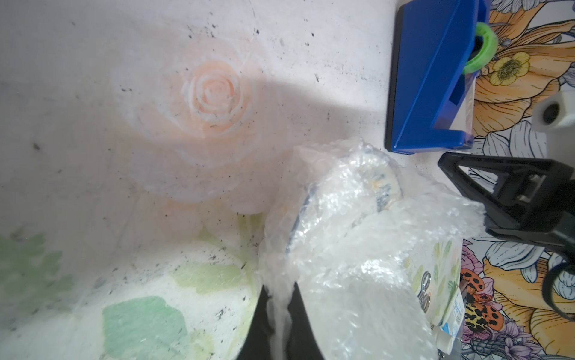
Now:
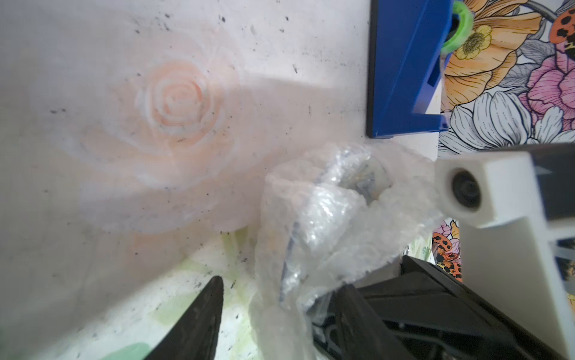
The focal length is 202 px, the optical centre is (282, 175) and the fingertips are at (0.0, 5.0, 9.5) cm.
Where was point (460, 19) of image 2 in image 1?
[484, 40]
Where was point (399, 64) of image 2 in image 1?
[421, 79]
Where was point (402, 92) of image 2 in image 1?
[423, 107]
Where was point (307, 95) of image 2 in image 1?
[326, 103]
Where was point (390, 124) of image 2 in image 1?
[410, 136]
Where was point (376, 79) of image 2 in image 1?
[397, 94]
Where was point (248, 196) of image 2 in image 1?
[265, 186]
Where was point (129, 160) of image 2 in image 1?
[171, 136]
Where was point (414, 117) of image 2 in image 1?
[435, 131]
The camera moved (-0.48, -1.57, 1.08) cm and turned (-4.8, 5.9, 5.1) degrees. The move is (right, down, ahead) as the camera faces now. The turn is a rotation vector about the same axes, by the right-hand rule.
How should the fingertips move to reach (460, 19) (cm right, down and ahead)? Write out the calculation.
Match in image 1: (484, 40)
Lens distortion: small
Without the rotation = (484, 40) rotated by (4.8, -5.9, -5.1) degrees = (444, 11)
Parallax in x = 444 - 460 = -16 px
Pixels from centre = 444 - 282 = 162 px
Depth = (focal length · move right - pixels from centre · move ahead) / parallax = (202 · (-0.48) - 162 · 1.08) / (-16) = (-96.96 - 174.96) / (-16) = -271.92 / (-16) = 17.0 cm
Right of the camera ≈ 15.2 cm
Down from the camera ≈ -12.3 cm
Offset = (right, down, depth) - fingertips = (15.2, -12.3, 17.0) - (0.0, 5.0, 9.5) = (15.2, -17.3, 7.5) cm
Is that point where the fingertips would close? no
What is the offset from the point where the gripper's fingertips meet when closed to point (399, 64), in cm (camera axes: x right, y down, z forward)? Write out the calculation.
Match in image 1: (421, 79)
Lens distortion: small, but non-square pixels can throw off triangulation
Depth by eye ≈ 19.3 cm
Right of the camera ≈ 11.3 cm
Down from the camera ≈ -10.0 cm
Offset = (right, down, depth) - fingertips = (11.3, -10.0, 19.3) - (0.0, 5.0, 9.5) = (11.3, -15.0, 9.8) cm
Is that point where the fingertips would close? no
